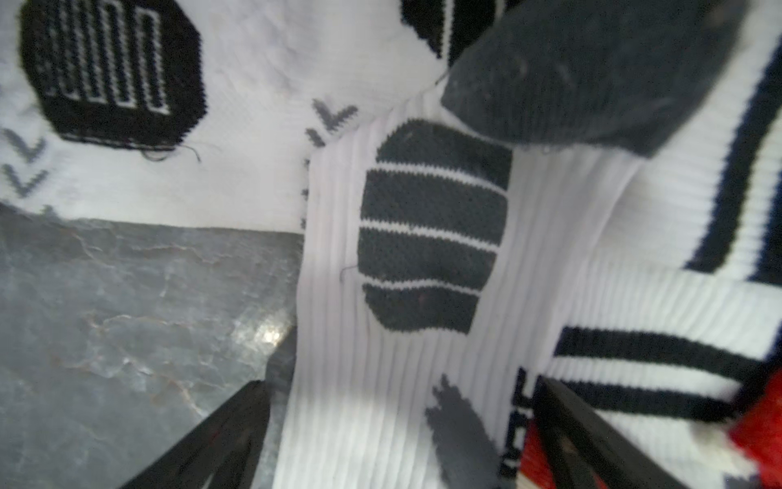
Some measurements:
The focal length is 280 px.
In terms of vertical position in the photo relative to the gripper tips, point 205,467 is further down.
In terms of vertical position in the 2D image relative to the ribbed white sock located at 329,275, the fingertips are further down.
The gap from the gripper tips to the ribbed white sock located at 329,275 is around 5 centimeters.
